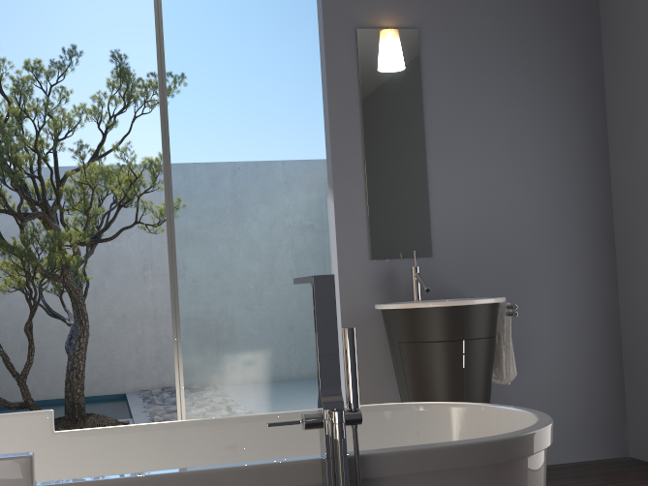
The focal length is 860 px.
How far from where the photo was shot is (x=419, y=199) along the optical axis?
15.7 ft

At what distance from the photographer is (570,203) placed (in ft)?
16.5

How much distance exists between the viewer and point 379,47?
15.7ft

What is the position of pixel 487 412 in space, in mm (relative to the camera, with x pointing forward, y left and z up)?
(2860, -542, -565)

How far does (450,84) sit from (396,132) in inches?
16.9

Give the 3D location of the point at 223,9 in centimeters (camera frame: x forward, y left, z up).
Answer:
(471, 55, 127)

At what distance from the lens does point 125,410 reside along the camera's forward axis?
8853 millimetres

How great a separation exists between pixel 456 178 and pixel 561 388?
134 centimetres

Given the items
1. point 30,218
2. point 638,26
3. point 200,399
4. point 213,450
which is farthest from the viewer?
point 30,218

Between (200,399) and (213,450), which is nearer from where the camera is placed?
(213,450)

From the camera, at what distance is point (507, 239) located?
4.91 m

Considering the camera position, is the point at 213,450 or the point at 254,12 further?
the point at 254,12

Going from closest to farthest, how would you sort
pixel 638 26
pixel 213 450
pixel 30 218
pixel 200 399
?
pixel 213 450 < pixel 200 399 < pixel 638 26 < pixel 30 218

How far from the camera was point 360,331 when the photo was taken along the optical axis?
465 centimetres

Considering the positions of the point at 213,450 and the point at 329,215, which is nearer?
the point at 213,450

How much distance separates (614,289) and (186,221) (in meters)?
2.49

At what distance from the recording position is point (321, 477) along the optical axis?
6.81 ft

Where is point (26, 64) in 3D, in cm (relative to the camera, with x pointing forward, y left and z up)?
(677, 237, 142)

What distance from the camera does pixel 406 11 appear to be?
4856 millimetres

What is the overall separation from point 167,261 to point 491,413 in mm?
7871

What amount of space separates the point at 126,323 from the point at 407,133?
20.5ft

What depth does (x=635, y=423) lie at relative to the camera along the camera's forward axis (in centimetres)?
494

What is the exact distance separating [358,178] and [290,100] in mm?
580
